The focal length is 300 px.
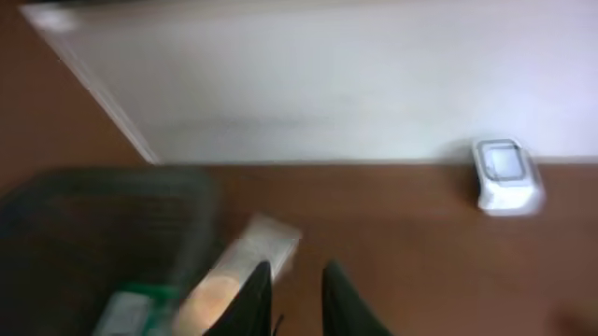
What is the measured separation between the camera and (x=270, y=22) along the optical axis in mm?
505

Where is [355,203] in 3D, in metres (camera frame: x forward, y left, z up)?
(0.643, -0.117, -0.072)

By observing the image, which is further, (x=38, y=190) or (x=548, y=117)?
(x=548, y=117)

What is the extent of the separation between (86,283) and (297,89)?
20.12 inches

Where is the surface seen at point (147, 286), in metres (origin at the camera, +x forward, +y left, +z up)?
(0.519, 0.264, -0.202)

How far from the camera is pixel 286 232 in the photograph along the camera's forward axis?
2.004ft

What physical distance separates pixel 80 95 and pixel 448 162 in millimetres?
823

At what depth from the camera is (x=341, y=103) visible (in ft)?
1.993

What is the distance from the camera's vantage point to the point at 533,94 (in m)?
0.548

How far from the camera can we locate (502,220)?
57.3 cm

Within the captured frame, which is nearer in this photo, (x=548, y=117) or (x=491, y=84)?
(x=491, y=84)

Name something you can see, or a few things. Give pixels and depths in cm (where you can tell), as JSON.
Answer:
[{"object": "wall", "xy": [326, 84], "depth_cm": 57.8}, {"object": "white packet", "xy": [245, 266]}]

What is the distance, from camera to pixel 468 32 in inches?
18.92

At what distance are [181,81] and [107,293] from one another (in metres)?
0.413

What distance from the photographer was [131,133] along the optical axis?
740 mm

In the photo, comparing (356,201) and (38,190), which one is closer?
(38,190)

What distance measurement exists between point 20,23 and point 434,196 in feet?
2.816

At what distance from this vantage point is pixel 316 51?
533 mm
